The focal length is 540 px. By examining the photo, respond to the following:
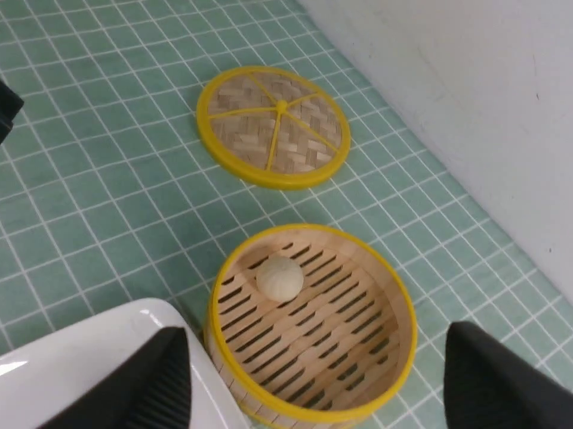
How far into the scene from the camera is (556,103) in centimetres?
65.6

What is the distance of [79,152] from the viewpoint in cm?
68.3

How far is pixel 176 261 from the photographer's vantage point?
627 millimetres

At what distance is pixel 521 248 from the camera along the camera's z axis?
2.537 feet

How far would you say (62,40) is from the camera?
31.05 inches

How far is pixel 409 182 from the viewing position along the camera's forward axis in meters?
0.80

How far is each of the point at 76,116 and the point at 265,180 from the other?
259 mm

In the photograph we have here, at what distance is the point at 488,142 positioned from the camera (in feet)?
2.48

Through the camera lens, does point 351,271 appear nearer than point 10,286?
No

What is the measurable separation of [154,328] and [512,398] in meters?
0.52

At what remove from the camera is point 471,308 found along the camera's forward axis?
691 mm

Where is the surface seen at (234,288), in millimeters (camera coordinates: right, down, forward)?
(-58, 81, 596)

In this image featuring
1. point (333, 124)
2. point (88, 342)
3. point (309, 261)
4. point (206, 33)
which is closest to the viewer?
point (88, 342)

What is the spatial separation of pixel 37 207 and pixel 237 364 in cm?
30.3

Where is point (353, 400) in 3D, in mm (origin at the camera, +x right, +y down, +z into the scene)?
(69, 192, 554)

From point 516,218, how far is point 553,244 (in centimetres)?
6.0

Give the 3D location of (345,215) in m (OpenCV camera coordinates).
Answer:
(0.080, 0.001, 0.730)

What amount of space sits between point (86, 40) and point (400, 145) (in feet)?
1.61

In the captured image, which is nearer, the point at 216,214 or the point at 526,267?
the point at 216,214

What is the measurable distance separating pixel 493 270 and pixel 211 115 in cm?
44.1

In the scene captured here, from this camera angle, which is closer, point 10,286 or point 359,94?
point 10,286

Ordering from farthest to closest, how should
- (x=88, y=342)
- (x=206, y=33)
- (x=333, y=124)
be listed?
1. (x=206, y=33)
2. (x=333, y=124)
3. (x=88, y=342)

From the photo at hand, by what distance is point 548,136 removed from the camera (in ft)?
2.23
